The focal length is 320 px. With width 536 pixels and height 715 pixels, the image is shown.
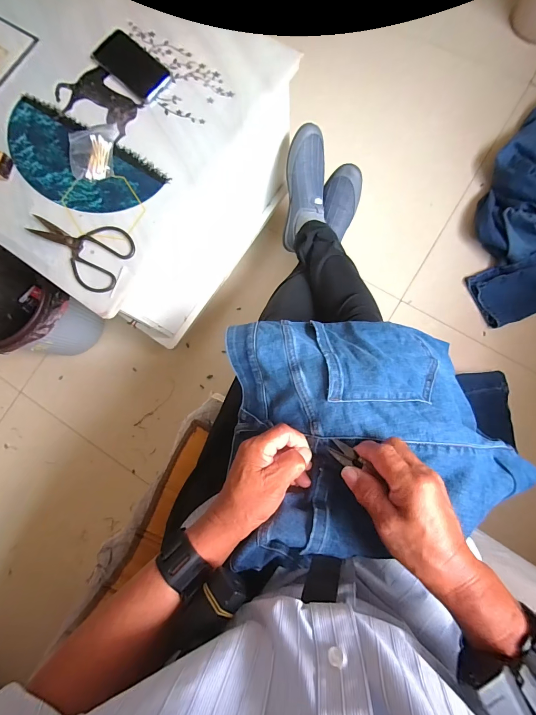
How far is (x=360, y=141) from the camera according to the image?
106.3 cm

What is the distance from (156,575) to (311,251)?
0.641 m

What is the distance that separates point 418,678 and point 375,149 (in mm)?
1259

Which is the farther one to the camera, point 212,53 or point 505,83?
point 505,83

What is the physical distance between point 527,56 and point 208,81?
3.695 feet

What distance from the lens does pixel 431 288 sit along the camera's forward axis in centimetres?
91.8

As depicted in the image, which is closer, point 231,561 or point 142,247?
point 231,561

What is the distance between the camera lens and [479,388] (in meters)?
0.829

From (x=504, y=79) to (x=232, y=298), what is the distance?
44.44 inches

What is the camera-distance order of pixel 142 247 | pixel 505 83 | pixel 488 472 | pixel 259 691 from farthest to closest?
1. pixel 505 83
2. pixel 142 247
3. pixel 488 472
4. pixel 259 691

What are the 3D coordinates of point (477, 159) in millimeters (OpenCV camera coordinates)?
(644, -608, 984)

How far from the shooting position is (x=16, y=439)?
0.940 metres

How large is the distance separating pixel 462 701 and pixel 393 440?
0.195 metres

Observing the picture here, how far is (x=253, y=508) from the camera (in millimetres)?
326

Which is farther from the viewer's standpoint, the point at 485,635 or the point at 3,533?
the point at 3,533

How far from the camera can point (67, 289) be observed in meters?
0.556

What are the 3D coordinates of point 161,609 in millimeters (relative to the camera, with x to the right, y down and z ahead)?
(-99, 234, 297)

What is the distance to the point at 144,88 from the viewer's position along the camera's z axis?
61.0 centimetres

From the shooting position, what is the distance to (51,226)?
566mm

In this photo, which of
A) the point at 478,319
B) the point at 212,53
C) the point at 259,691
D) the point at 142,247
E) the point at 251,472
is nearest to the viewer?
the point at 259,691

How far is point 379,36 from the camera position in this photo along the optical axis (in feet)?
3.676

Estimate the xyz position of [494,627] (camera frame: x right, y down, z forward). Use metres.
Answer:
(0.178, 0.213, 0.252)

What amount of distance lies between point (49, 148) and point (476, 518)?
0.914 m
